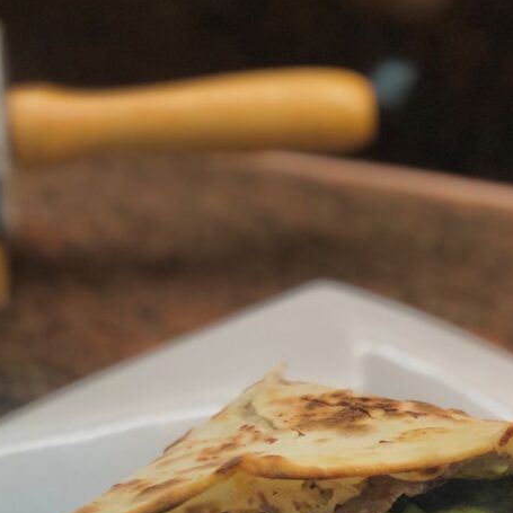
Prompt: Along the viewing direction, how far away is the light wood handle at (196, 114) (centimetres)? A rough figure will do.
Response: 62 centimetres

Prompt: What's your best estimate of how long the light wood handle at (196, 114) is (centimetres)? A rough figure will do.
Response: 11 centimetres

